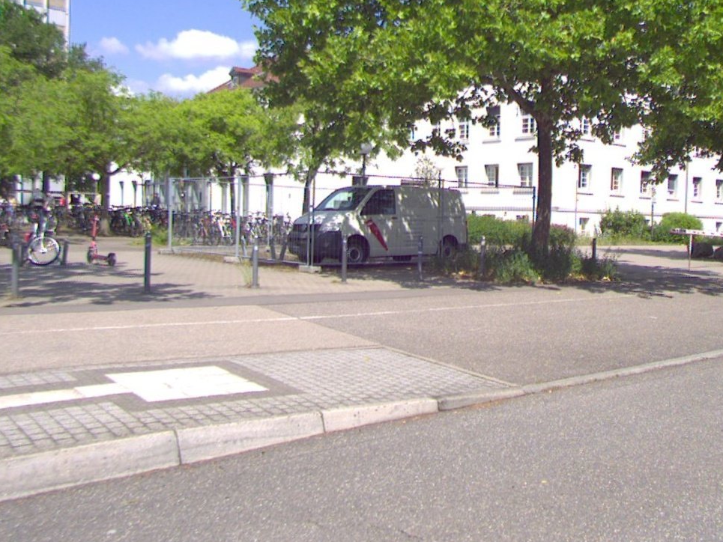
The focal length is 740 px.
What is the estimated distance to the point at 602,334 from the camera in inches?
347

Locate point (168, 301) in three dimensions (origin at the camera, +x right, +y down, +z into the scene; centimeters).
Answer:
(-248, 36, 991)

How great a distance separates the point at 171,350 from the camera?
266 inches

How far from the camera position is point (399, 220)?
1748cm

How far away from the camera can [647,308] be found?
11299 millimetres

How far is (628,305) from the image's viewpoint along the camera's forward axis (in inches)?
453

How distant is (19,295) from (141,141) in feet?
67.4

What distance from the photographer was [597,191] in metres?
39.5

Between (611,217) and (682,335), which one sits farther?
(611,217)

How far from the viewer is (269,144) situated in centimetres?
2550

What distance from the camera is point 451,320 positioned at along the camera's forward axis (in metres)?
9.39

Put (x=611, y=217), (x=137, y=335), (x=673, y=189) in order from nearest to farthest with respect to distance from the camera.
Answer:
(x=137, y=335)
(x=611, y=217)
(x=673, y=189)

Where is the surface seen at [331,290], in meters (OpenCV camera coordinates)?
(-0.45, 0.28, 11.92)

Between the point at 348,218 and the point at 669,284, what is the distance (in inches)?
276

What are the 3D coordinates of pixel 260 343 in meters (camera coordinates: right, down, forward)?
(-0.96, 0.66, 7.31)

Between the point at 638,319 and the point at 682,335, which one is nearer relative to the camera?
the point at 682,335

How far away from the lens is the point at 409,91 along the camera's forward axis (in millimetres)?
13886

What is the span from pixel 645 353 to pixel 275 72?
388 inches

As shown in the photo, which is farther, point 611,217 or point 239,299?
point 611,217

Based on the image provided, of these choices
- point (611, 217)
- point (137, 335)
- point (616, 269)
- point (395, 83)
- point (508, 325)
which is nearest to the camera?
point (137, 335)

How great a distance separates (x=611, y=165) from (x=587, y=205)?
9.87ft

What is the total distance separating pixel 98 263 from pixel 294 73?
19.4 ft

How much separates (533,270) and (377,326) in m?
6.69
